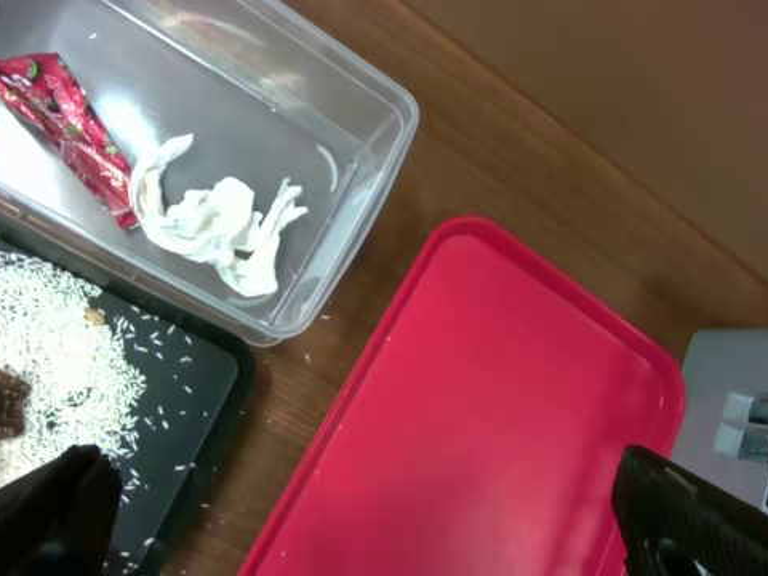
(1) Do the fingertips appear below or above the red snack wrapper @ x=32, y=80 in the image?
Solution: below
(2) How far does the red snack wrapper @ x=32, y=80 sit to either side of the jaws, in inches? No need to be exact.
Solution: 9 in to the left
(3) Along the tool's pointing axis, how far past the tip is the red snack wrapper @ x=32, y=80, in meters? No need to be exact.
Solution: ~0.31 m
